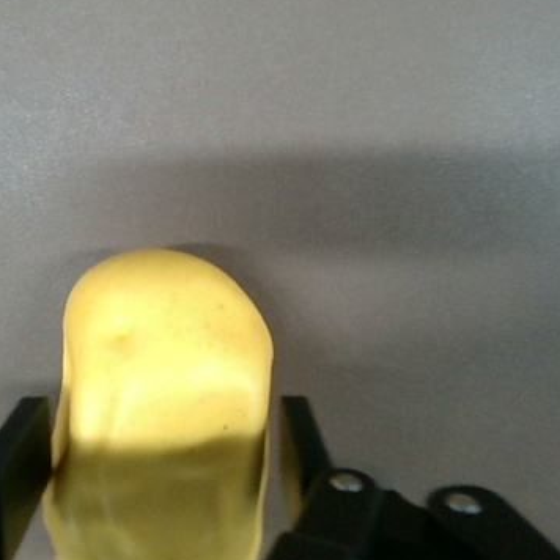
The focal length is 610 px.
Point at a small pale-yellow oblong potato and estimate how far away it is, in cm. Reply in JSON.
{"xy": [154, 499], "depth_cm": 13.3}
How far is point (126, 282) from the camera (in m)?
0.138
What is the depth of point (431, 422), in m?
0.177
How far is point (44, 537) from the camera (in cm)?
18.0
